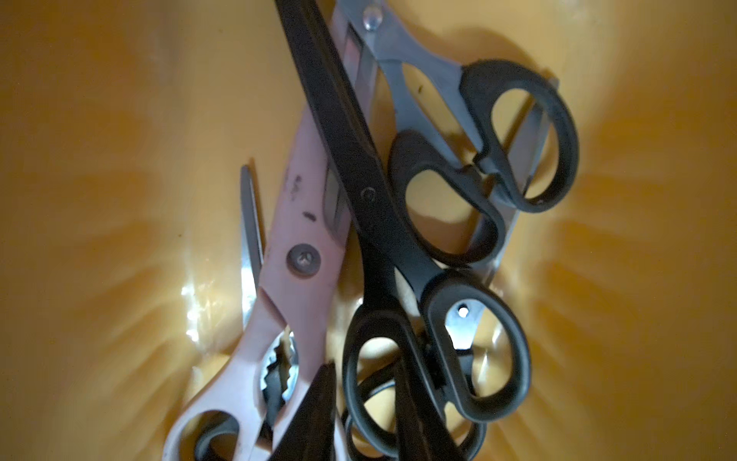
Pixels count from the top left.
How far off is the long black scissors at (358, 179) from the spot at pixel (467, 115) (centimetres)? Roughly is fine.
4 centimetres.
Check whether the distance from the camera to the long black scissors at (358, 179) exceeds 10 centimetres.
No.
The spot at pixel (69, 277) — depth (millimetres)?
67 millimetres.
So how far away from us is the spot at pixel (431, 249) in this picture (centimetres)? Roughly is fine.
9 centimetres.
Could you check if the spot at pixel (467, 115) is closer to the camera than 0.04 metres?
No.
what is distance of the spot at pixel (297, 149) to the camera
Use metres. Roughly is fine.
0.08 metres.
